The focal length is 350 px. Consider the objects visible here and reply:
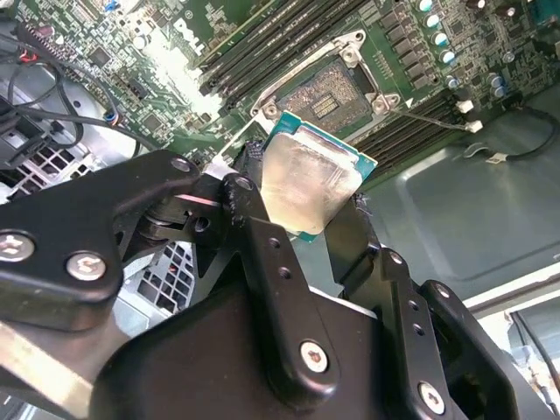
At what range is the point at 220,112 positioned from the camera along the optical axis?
279 millimetres

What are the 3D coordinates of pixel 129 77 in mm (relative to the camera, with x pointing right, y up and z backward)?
(-113, 100, -264)

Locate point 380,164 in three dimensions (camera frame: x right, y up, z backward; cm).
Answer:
(8.9, 3.9, -30.2)

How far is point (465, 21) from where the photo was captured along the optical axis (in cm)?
23.8

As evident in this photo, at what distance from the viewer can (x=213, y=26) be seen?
24.3cm

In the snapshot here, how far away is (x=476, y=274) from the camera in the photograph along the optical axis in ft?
0.67

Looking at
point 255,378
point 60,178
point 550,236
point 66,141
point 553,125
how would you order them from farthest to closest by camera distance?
point 66,141
point 60,178
point 553,125
point 550,236
point 255,378

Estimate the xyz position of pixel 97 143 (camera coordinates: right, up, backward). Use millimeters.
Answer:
(-163, 59, -311)

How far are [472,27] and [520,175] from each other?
108 mm

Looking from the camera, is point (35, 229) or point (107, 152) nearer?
point (35, 229)

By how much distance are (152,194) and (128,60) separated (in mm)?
215

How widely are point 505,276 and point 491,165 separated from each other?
0.329ft

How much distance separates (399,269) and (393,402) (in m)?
0.05

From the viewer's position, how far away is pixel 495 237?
214 mm

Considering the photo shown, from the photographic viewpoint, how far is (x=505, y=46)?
0.812 feet

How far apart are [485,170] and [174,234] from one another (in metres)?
0.24

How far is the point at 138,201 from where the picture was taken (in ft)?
0.27

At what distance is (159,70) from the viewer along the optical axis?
26.1cm

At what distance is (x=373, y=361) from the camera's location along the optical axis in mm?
77

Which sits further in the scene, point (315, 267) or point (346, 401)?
point (315, 267)

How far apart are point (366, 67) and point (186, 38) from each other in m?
0.13

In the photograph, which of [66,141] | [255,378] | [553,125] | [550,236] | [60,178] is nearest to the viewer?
[255,378]

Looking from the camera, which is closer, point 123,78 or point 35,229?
point 35,229
